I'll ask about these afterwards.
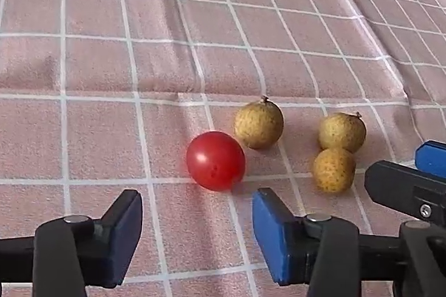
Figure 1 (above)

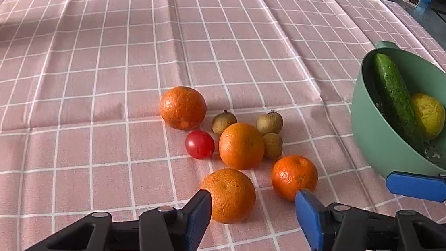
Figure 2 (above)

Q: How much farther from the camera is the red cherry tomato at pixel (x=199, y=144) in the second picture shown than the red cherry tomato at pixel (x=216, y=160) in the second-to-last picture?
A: 7 centimeters
